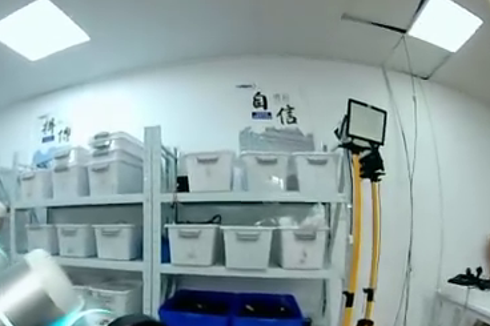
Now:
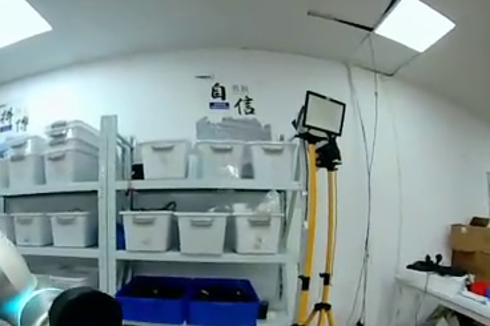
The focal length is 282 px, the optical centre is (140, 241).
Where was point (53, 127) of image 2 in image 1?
[97, 138]
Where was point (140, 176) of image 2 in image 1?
[185, 188]
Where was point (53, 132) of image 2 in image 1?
[97, 143]
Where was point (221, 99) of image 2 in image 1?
[263, 108]
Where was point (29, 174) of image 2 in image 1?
[73, 185]
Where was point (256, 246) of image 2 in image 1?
[301, 261]
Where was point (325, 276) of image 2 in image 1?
[369, 291]
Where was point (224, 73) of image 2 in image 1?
[264, 82]
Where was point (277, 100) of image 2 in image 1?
[318, 108]
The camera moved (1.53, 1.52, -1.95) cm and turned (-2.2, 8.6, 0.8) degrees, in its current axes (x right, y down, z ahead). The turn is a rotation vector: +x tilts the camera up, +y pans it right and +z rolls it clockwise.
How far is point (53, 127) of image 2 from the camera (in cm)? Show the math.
Same point in image 1: (97, 138)
Lens distortion: too large to triangulate
Estimated depth ≈ 171.5 cm
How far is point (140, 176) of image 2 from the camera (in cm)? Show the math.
Same point in image 1: (185, 188)
Lens distortion: small
With the camera's turn undone = (185, 188) rotated by (2.2, -8.6, -0.8) degrees = (142, 177)
Disparity in x = 142 - 140 = 2 px, too small to triangulate
Estimated depth ≈ 182.2 cm
